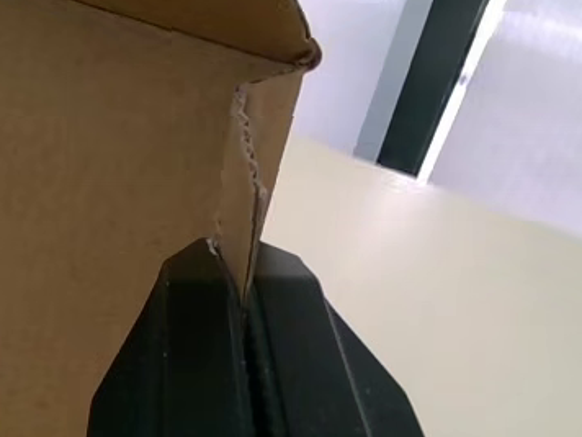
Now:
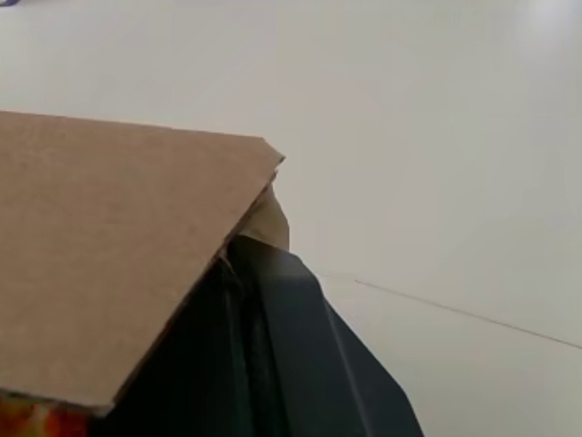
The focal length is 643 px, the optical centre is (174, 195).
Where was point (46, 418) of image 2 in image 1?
out of view
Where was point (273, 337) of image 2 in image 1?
on the gripper
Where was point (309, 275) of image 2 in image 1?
on the gripper
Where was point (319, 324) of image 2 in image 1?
on the gripper
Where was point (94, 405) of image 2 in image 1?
on the gripper
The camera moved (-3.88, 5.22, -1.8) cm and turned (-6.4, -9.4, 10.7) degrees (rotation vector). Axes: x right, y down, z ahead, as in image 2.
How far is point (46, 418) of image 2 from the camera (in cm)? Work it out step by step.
Same point in image 1: out of view, so can't triangulate
Estimated depth ≈ 21.6 cm
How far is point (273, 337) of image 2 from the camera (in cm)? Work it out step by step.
Same point in image 1: it moves with the camera, so can't triangulate
Estimated depth ≈ 6.4 cm
